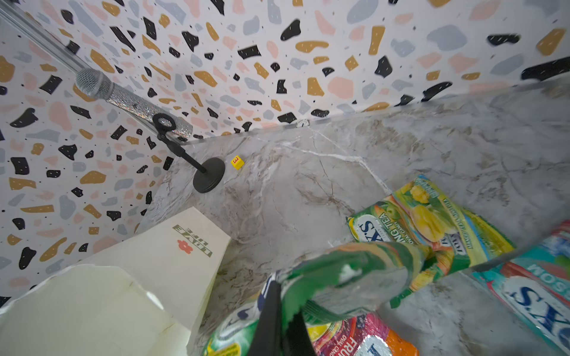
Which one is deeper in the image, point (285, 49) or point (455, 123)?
Point (285, 49)
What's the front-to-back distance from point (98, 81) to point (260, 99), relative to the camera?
7.4 in
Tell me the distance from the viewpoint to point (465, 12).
12.0 in
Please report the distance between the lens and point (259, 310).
3.2 in
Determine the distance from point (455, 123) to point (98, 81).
25.9 in
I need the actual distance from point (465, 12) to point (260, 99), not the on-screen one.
16.6 in
